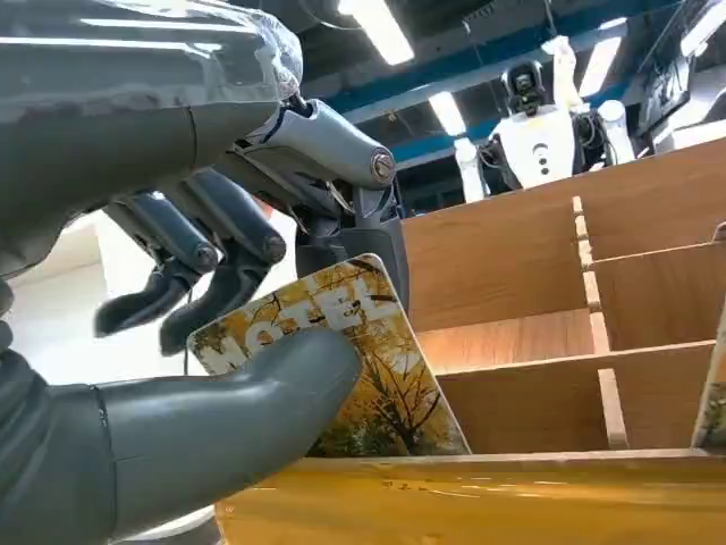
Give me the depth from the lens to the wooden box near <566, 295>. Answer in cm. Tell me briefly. 23.0 centimetres or so.
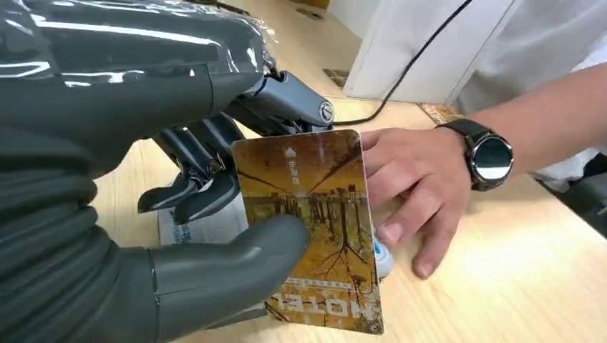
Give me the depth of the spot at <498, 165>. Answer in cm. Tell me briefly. 27.7 centimetres or so.
